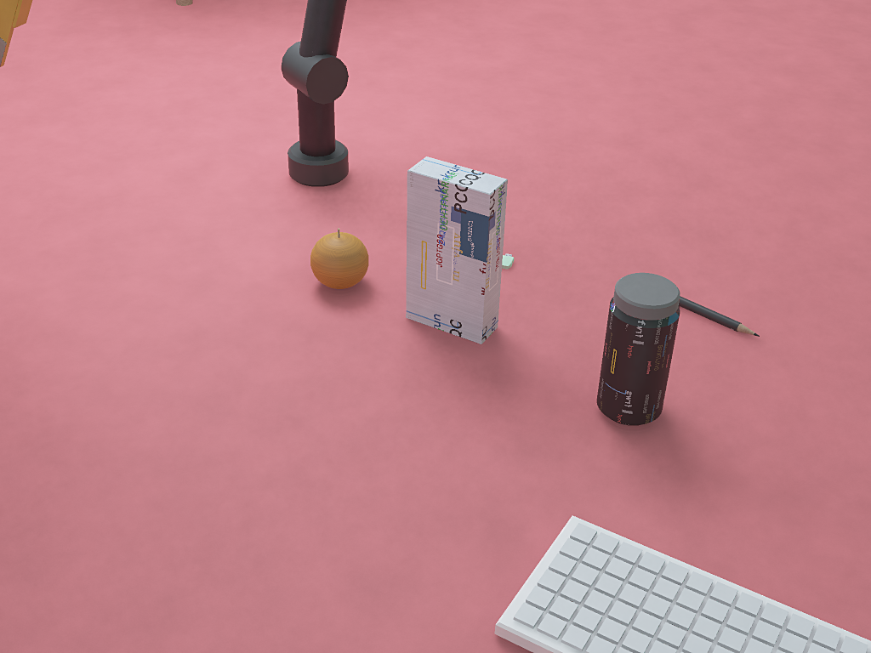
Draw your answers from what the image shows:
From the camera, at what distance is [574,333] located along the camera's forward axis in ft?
3.656

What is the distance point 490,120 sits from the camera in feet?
5.012

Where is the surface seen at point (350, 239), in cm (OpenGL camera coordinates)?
(-8.9, 9.1, -114.8)

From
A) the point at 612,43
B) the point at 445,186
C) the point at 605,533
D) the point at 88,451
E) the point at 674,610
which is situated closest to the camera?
the point at 674,610

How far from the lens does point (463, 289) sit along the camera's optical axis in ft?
3.511

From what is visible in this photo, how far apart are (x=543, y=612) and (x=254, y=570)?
223 millimetres

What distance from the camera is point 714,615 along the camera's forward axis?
0.800 m

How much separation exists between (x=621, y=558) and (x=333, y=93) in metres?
0.692

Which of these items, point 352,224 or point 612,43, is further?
point 612,43

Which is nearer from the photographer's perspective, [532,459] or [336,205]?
[532,459]

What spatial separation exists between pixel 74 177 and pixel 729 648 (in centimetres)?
96.8

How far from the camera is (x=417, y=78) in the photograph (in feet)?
5.387

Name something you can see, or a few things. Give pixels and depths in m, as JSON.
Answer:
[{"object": "jar", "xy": [638, 349], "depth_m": 0.943}]

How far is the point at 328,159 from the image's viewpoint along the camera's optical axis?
134.2 centimetres

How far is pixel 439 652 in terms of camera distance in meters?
0.788

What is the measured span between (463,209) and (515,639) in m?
0.406

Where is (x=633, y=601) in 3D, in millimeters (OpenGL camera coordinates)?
(145, -202, -809)

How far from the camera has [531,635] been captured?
30.91 inches
